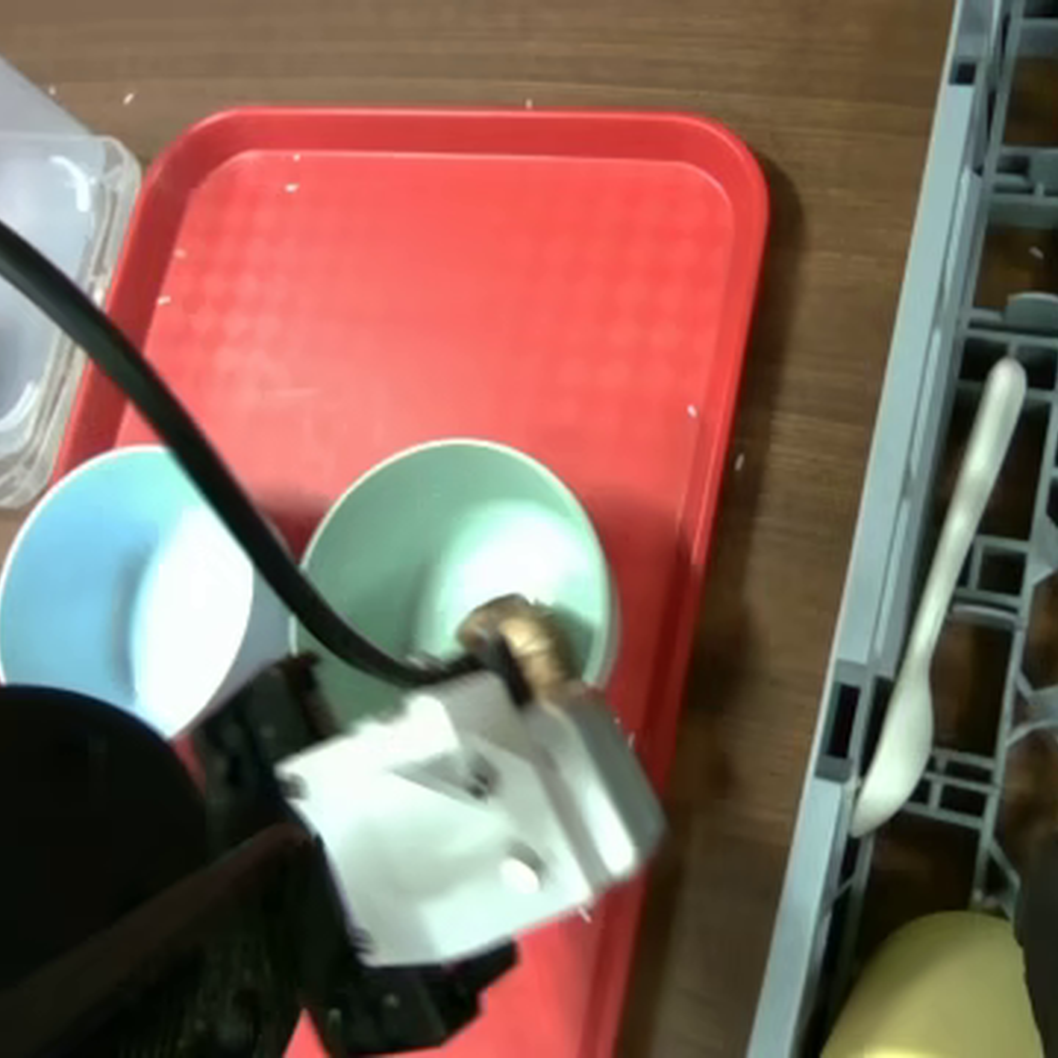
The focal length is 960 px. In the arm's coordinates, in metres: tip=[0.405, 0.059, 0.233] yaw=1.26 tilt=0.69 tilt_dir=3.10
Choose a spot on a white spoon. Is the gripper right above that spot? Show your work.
White spoon: pixel (900, 753)
Where the gripper would land: (794, 804)
Error right in the picture: about 0.027 m
Error up in the picture: about 0.012 m
Picture right, in the arm's axes = (cos(yaw), sin(yaw)) = (cos(1.26), sin(1.26)) = (0.306, 0.952)
Picture up, in the arm's axes = (-sin(yaw), cos(yaw)) = (-0.952, 0.306)
Move = error right * picture right + error up * picture up = 0.027 * (0.306, 0.952) + 0.012 * (-0.952, 0.306) = (-0.003, 0.029) m
New position = tip + move = (0.405, 0.059) + (-0.003, 0.029) = (0.402, 0.088) m
Distance to move = sqrt((-0.003)^2 + 0.029^2) = 0.029 m
Lined up (within 0.02 m)? 0.029 >= 0.02, so no
